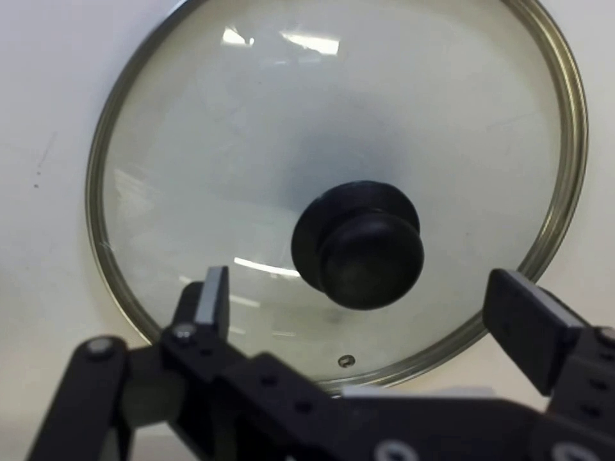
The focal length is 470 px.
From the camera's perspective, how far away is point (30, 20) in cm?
18.3

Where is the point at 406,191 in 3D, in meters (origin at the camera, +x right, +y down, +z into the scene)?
(0.051, -0.021, 0.250)

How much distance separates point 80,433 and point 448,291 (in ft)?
0.792

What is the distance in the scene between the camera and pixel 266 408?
0.081 m

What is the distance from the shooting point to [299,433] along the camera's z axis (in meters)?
0.077

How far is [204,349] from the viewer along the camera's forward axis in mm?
106

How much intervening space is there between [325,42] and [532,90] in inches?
4.12

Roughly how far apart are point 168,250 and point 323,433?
0.184 metres

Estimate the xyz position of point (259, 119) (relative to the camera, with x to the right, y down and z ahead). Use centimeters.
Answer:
(-2.3, -5.2, 22.0)

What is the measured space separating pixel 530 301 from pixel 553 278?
0.578ft

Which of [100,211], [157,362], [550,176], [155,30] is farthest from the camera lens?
[550,176]

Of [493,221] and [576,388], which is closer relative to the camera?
[576,388]

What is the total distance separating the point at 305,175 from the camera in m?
0.237

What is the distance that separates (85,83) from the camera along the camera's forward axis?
19.8 centimetres

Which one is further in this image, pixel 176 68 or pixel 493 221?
pixel 493 221

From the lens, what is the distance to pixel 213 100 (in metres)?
0.212

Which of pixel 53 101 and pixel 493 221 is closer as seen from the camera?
pixel 53 101

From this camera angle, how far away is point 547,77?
0.235 meters

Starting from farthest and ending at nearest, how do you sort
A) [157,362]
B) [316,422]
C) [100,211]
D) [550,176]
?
[550,176] > [100,211] > [157,362] > [316,422]

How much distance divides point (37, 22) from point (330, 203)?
143mm

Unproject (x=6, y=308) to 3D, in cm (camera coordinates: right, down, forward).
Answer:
(-16.0, 4.2, 23.8)

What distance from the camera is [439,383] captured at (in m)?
0.327

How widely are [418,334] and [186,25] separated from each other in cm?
21.8
